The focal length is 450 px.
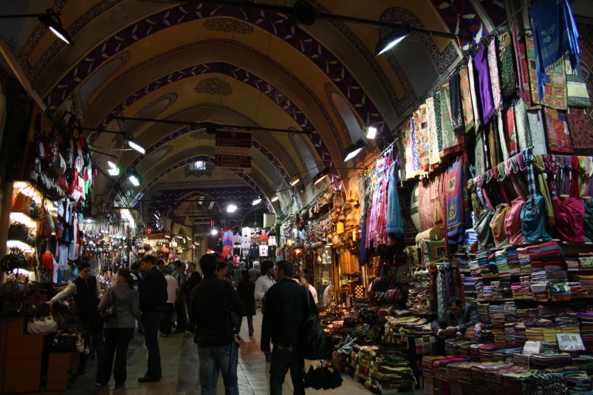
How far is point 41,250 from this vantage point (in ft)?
23.4

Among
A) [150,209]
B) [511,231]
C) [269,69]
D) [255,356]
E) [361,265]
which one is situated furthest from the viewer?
[150,209]

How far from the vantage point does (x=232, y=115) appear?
46.1 ft

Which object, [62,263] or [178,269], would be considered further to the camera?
[178,269]

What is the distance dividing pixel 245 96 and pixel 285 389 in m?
8.88

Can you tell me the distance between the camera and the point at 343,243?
9.61 metres

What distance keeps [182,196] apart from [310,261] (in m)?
10.8

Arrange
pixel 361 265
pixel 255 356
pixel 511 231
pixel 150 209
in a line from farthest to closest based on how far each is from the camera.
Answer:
pixel 150 209, pixel 361 265, pixel 255 356, pixel 511 231

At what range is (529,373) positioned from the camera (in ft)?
11.9

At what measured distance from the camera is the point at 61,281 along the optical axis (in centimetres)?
801

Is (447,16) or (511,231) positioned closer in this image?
(511,231)

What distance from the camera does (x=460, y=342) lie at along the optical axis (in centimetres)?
490

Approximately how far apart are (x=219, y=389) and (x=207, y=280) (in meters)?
2.06

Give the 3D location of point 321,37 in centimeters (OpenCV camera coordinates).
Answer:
(46, -293, 830)

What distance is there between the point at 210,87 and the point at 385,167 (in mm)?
6300

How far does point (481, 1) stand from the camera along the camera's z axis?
5164 mm

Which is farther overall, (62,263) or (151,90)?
(151,90)

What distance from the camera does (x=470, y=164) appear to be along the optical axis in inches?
219

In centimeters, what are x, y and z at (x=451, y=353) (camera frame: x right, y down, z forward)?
(169, 170, 496)

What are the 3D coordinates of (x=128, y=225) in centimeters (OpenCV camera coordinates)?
(-564, 93, 1524)

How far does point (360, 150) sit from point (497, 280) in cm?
493

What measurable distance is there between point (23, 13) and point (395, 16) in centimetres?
514

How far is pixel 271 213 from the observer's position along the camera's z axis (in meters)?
19.7
